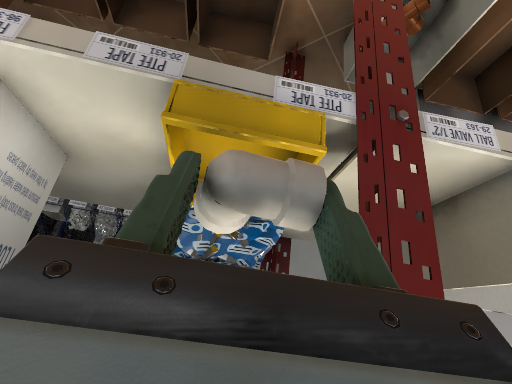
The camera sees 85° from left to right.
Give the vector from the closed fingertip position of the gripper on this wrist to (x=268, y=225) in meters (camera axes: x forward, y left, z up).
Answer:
(0.228, -0.017, -0.052)

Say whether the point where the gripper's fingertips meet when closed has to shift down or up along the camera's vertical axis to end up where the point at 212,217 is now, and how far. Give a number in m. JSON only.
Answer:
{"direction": "down", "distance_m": 0.020}

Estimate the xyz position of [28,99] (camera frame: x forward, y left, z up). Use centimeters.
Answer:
(25.5, 20.9, 8.5)

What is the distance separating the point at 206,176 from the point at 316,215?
56 mm

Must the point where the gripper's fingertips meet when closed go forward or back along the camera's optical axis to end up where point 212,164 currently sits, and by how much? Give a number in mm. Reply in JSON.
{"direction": "back", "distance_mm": 18}

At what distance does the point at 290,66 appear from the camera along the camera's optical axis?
757 millimetres

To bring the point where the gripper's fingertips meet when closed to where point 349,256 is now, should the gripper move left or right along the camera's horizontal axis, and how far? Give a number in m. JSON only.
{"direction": "right", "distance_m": 0.033}

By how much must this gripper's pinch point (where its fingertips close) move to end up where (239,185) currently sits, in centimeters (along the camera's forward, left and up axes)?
(-2.5, 0.8, -0.3)

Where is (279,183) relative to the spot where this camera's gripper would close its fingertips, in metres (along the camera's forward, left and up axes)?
(-0.022, -0.010, -0.002)

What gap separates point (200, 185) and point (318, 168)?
2.67 inches

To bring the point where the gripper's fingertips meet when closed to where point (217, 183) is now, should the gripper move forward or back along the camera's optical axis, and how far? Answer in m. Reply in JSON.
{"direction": "back", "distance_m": 0.023}

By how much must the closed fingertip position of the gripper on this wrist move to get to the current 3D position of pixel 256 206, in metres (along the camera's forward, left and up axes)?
(-0.020, 0.000, -0.013)

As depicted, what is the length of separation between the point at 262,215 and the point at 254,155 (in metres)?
0.03

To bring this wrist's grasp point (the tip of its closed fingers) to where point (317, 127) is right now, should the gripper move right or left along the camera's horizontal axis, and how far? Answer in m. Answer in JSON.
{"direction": "right", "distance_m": 0.047}

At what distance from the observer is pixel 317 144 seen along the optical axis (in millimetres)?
203

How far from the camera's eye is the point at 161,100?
0.23 m

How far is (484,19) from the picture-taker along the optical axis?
0.57 m

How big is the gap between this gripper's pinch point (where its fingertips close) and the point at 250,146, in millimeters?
126

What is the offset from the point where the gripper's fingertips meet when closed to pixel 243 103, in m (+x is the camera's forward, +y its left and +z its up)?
(0.058, 0.010, 0.061)

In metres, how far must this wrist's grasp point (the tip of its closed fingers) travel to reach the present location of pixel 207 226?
0.04
